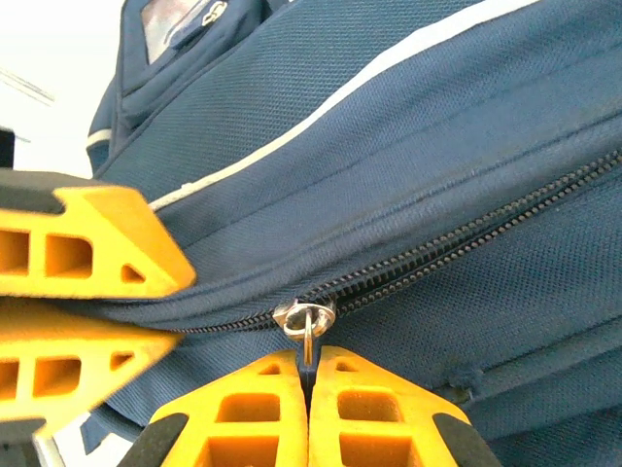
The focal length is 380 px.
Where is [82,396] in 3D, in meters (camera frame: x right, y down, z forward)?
(-0.057, 0.041, 0.095)

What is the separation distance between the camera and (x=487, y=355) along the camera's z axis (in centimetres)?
8.9

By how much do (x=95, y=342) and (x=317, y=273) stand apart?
0.06 meters

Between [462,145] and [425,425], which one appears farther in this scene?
[462,145]

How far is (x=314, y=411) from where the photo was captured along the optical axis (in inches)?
2.52

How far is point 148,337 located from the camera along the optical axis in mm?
100

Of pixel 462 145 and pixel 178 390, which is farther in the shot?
pixel 178 390

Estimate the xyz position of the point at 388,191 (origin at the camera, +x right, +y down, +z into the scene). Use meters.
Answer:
(0.019, -0.009, 0.090)

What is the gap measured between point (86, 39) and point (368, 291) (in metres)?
0.61

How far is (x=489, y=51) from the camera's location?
0.295 feet

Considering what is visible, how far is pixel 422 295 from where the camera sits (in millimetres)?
93

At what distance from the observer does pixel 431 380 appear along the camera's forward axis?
0.311ft

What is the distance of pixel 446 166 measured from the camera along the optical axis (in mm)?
86

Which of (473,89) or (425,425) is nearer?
(425,425)

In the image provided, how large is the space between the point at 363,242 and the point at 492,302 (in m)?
0.04

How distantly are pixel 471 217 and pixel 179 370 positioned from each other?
9.6cm

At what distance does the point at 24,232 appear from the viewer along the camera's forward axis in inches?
3.37
